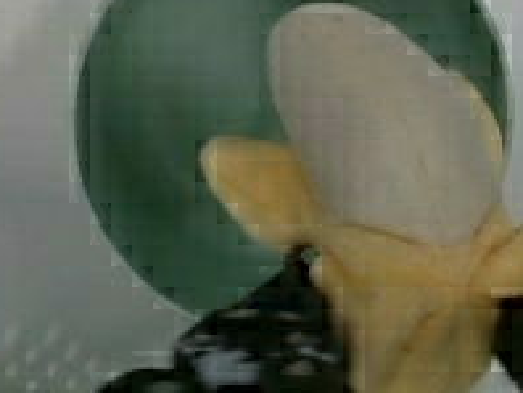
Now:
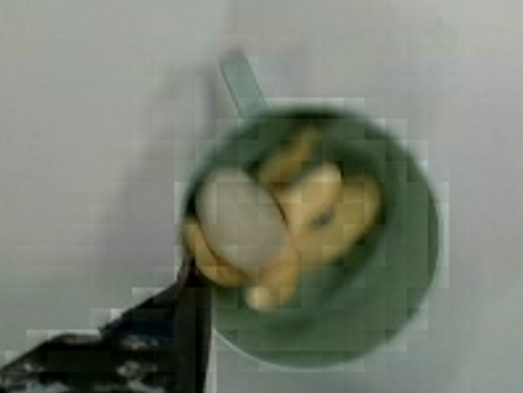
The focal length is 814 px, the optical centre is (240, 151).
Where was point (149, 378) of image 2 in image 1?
on the gripper
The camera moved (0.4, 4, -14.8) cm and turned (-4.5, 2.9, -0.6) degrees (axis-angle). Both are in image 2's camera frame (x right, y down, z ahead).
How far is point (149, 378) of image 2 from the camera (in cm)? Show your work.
In image 1: it moves with the camera, so can't triangulate
Estimated depth ≈ 11.2 cm
